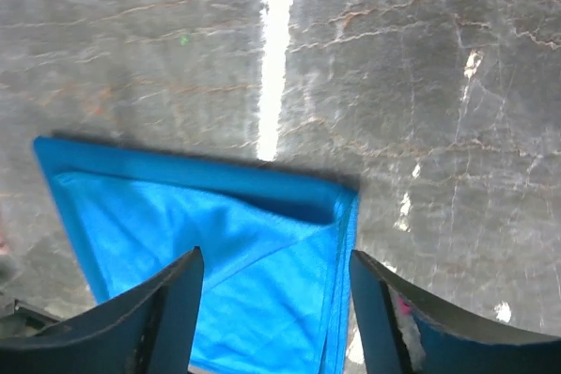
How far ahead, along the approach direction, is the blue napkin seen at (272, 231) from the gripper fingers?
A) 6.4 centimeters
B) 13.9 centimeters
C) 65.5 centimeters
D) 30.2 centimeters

A

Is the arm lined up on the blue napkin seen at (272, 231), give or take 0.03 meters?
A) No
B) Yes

A

